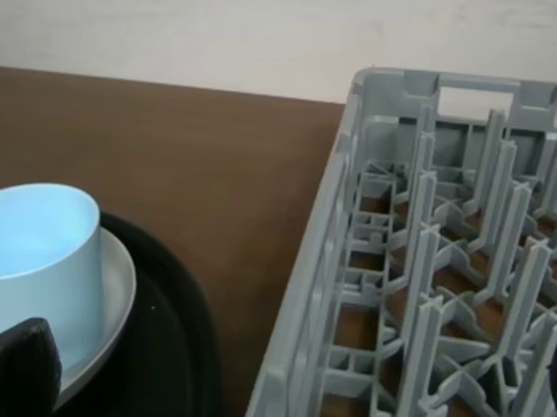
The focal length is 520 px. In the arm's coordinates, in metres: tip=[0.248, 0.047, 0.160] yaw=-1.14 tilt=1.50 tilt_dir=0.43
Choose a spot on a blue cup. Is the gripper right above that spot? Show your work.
Blue cup: pixel (16, 242)
Spot straight below the gripper: below the image
Offset right in the image ≈ -0.159 m
Offset up in the image ≈ 0.164 m
Image right, in the arm's axes = (cos(yaw), sin(yaw)) = (cos(-1.14), sin(-1.14)) = (0.418, -0.909)
Image up, in the arm's axes = (-sin(yaw), cos(yaw)) = (0.909, 0.418)
Move = offset right · image right + offset up · image up = -0.159 · (0.418, -0.909) + 0.164 · (0.909, 0.418) = (0.083, 0.213) m
Target = tip + move = (0.248, 0.047) + (0.083, 0.213) = (0.331, 0.260) m
Distance to move = √(0.083² + 0.213²) = 0.229 m
Lined up (within 0.02 m)? 0.229 ≥ 0.02, so no
